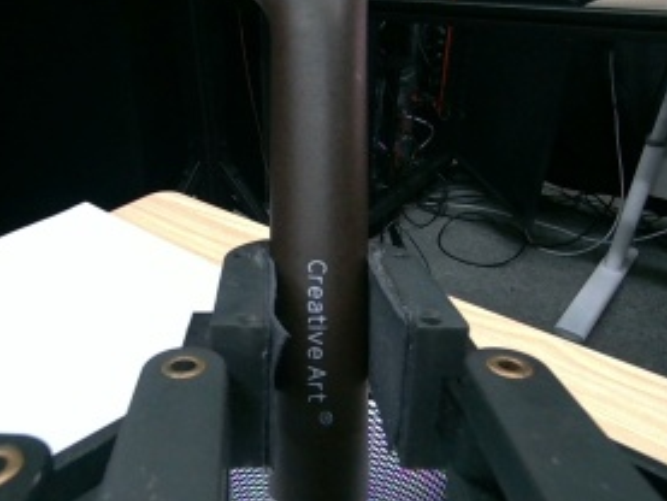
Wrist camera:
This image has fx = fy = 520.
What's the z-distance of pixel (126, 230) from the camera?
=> 451 millimetres
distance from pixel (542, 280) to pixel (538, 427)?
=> 1575 millimetres
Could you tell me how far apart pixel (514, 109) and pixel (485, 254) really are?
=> 433 millimetres
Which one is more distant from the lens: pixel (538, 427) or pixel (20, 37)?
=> pixel (20, 37)
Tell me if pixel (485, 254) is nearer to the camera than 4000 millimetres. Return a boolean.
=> true
